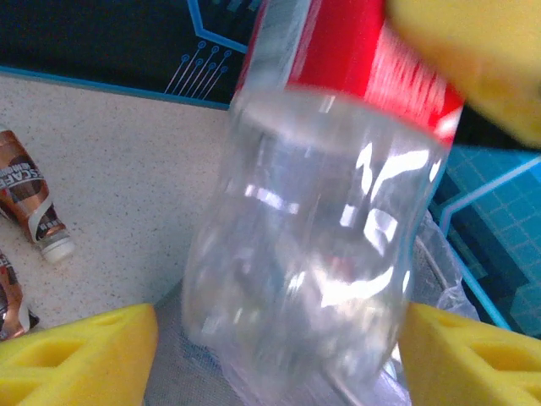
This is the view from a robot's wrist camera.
<question>In the camera image, does the brown Nescafe bottle at 25,198 fail to be on the gripper's right?</question>
<answer>yes</answer>
<question>Cutting away the image from the bottom up, is the brown Nescafe bottle at 25,198 gone before the brown-labelled bottle at 18,319?</question>
<answer>no</answer>
